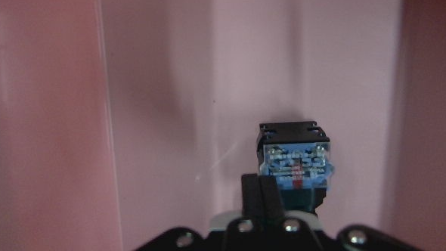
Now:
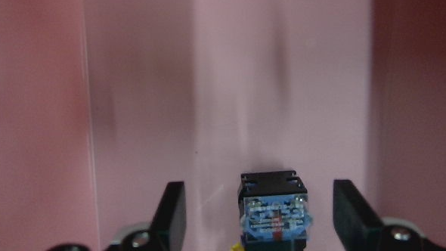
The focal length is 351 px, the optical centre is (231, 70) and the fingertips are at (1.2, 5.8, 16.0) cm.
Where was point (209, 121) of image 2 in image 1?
[227, 70]
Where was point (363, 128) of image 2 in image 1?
[390, 79]
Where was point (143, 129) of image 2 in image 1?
[160, 77]
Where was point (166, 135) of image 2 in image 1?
[184, 85]
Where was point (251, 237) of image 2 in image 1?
[270, 184]
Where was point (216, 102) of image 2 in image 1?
[235, 50]
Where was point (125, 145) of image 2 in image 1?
[141, 92]
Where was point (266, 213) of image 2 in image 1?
[286, 161]
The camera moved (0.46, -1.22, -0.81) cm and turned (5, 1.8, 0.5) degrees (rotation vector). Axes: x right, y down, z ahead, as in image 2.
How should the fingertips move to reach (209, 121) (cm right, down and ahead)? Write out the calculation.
In image 1: (227, 70)
Lens distortion: small
Without the rotation = (227, 70) rotated by (-5, -1.8, -0.5) degrees = (216, 101)
Disparity in y = 101 - 121 = -20 px
Pixels from centre = 101 - 70 = 31 px
Depth = (focal length * move down - pixels from centre * move ahead) / disparity = (351 * (-1.22) - 31 * (-0.81)) / (-20) = (-428.22 - (-25.11)) / (-20) = -403.11 / (-20) = 20.2 cm
Right of the camera = (x - centre x) * depth / focal length = (209 - 231) * 20.2 / 351 = -1.3 cm
Down from the camera = (y - centre y) * depth / focal length = (121 - 70) * 20.2 / 351 = 2.9 cm
Offset = (right, down, depth) - fingertips = (-1.3, 2.9, 20.2) - (1.2, 5.8, 16.0) = (-2.5, -2.9, 4.2) cm
Would the fingertips close on that exact spot? no
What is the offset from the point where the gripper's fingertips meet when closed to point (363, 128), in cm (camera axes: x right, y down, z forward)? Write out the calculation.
In image 1: (390, 79)
Lens distortion: small
Without the rotation = (390, 79) rotated by (-5, -1.8, -0.5) degrees = (378, 108)
Disparity in y = 108 - 128 = -20 px
Pixels from centre = 108 - 70 = 38 px
Depth = (focal length * move down - pixels from centre * move ahead) / disparity = (351 * (-1.22) - 38 * (-0.81)) / (-20) = (-428.22 - (-30.78)) / (-20) = -397.44 / (-20) = 19.9 cm
Right of the camera = (x - centre x) * depth / focal length = (363 - 231) * 19.9 / 351 = 7.5 cm
Down from the camera = (y - centre y) * depth / focal length = (128 - 70) * 19.9 / 351 = 3.3 cm
Offset = (right, down, depth) - fingertips = (7.5, 3.3, 19.9) - (1.2, 5.8, 16.0) = (6.3, -2.5, 3.9) cm
Would the fingertips close on that exact spot? no
